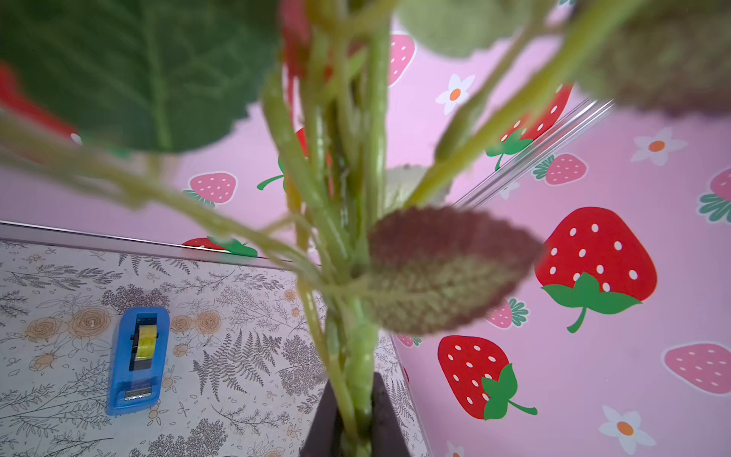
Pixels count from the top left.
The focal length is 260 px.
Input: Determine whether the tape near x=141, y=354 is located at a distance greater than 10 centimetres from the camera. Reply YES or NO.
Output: YES
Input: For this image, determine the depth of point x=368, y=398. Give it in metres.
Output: 0.078
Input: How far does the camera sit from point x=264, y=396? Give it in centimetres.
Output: 43.3
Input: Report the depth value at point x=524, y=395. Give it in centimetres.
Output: 50.8
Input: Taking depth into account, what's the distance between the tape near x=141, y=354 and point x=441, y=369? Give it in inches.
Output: 23.6
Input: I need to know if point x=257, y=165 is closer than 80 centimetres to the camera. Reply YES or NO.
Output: YES
